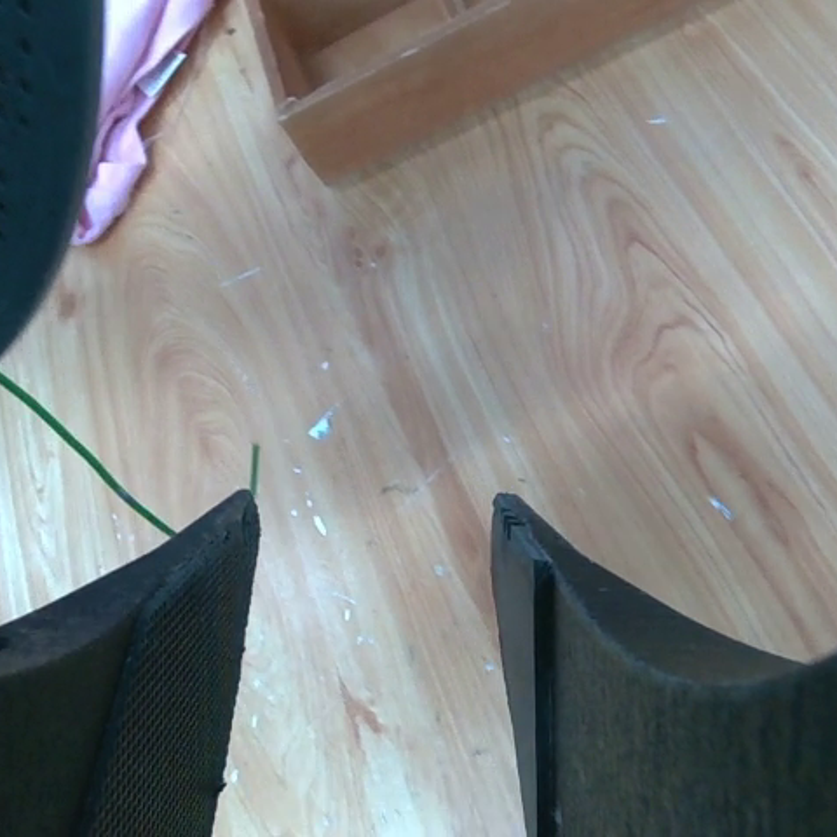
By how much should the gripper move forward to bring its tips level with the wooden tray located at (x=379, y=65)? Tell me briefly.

232 mm forward.

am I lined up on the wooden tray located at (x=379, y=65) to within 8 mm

no

